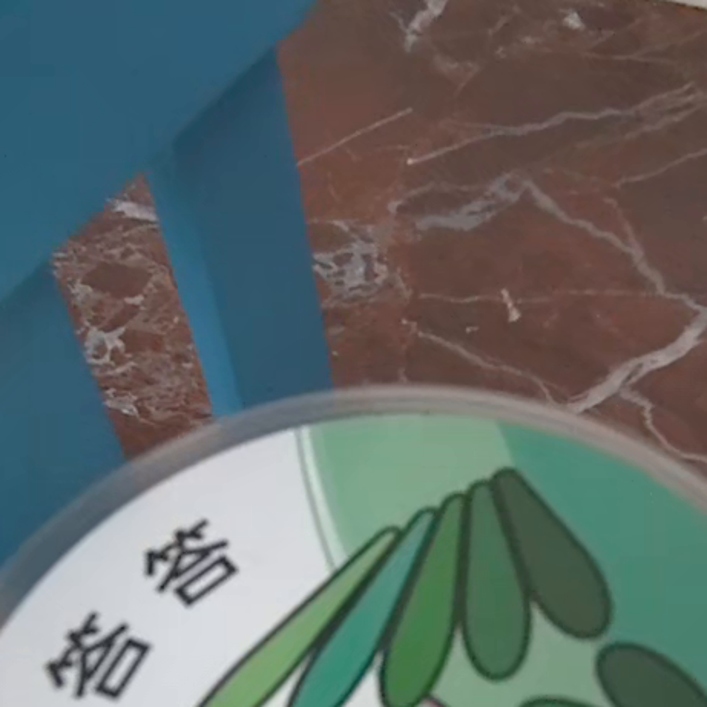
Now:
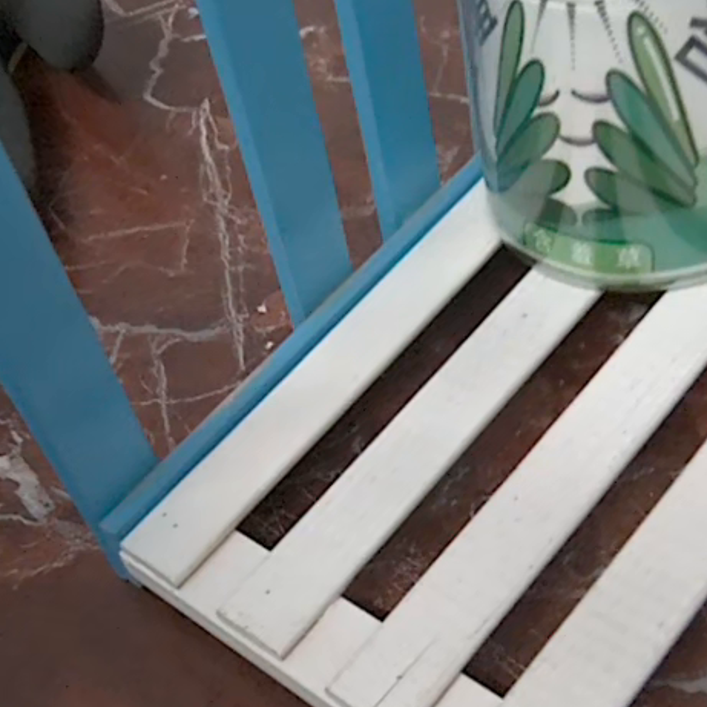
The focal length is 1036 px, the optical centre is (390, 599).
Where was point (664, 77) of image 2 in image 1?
out of view
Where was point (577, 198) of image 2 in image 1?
out of view
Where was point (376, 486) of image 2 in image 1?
out of view
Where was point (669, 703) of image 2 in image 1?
out of view
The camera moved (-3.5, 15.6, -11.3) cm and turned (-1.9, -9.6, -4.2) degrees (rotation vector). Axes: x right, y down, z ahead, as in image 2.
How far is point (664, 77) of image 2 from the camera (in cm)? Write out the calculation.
Match in image 1: out of view, so can't triangulate
Depth by eye ≈ 20.7 cm
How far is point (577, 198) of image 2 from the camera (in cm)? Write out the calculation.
Match in image 1: out of view, so can't triangulate
Depth by eye ≈ 23.3 cm
